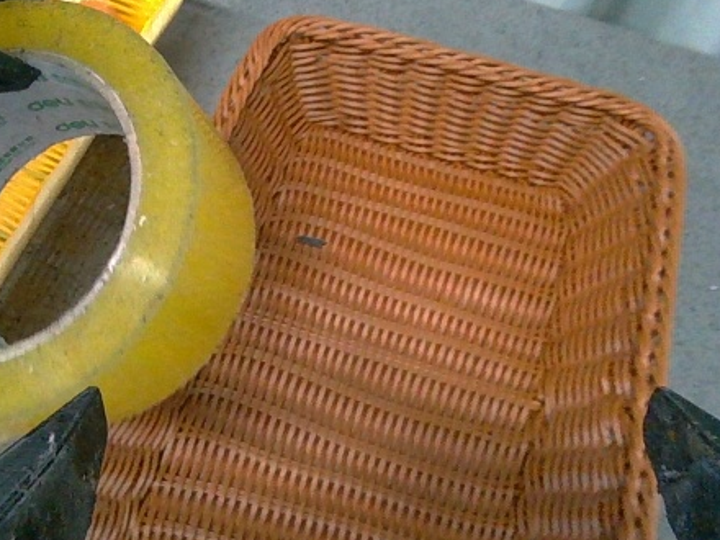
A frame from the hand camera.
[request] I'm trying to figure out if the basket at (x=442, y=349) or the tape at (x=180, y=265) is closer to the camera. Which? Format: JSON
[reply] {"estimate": "tape"}
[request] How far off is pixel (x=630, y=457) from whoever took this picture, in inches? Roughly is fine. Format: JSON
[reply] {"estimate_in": 11}
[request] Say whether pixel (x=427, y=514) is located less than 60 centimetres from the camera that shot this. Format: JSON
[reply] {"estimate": true}
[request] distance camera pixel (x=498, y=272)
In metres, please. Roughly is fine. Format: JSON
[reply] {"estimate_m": 0.37}
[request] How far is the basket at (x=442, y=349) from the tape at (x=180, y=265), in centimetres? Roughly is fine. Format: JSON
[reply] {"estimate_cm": 23}
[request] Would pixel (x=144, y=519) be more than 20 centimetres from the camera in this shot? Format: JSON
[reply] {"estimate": true}
